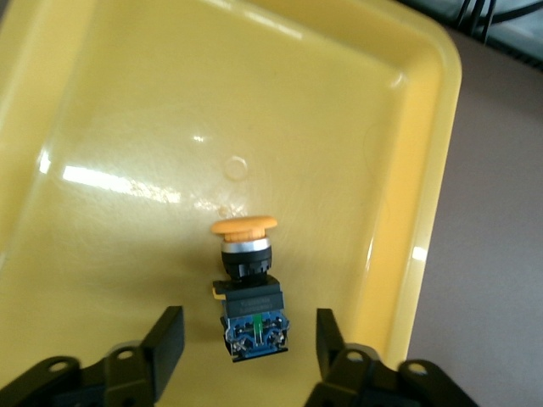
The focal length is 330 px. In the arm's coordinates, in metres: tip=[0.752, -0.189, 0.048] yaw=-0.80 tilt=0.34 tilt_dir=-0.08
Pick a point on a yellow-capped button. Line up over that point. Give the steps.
Yellow-capped button: at (249, 228)
Where the gripper would land: (245, 316)
Offset right in the picture ~ 0.002 m
Offset up in the picture ~ 0.048 m
Picture right, in the arm's axes = (cos(yaw), sin(yaw)) = (cos(-0.80), sin(-0.80)) = (0.697, -0.717)
Picture up, in the arm's axes = (-sin(yaw), cos(yaw)) = (0.717, 0.697)
Move = offset right * picture right + offset up * picture up = 0.002 * (0.697, -0.717) + 0.048 * (0.717, 0.697) = (0.036, 0.032) m
Goal = tip + move = (0.752, -0.189) + (0.036, 0.032) = (0.788, -0.157) m
Distance to move = sqrt(0.036**2 + 0.032**2) = 0.048 m
Already lined up (within 0.02 m)? 0.048 >= 0.02, so no
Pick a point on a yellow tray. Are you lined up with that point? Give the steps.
Yellow tray: at (159, 119)
Where the gripper would land: (245, 316)
Offset right in the picture ~ -0.051 m
Offset up in the picture ~ 0.117 m
Picture right, in the arm's axes = (cos(yaw), sin(yaw)) = (cos(-0.80), sin(-0.80)) = (0.697, -0.717)
Picture up, in the arm's axes = (-sin(yaw), cos(yaw)) = (0.717, 0.697)
Move = offset right * picture right + offset up * picture up = -0.051 * (0.697, -0.717) + 0.117 * (0.717, 0.697) = (0.048, 0.118) m
Goal = tip + move = (0.752, -0.189) + (0.048, 0.118) = (0.800, -0.071) m
Distance to move = sqrt(0.048**2 + 0.118**2) = 0.127 m
Lined up (within 0.02 m)? 0.127 >= 0.02, so no
